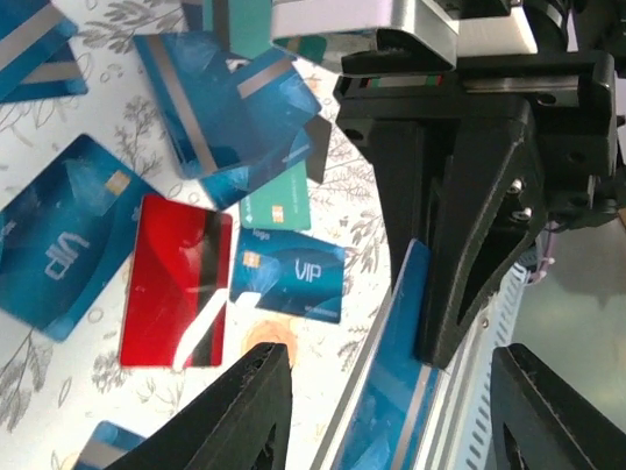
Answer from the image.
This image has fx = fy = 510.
is the blue VIP card at (x=37, y=263) thinner than 3 cm across
A: Yes B: No
=> B
The blue VIP card at (x=37, y=263) — depth?
A: 13.8 cm B: 21.8 cm
=> B
Measure the blue VIP card at (x=37, y=263) for me, longest side.
A: 8.4 cm B: 17.5 cm
=> A
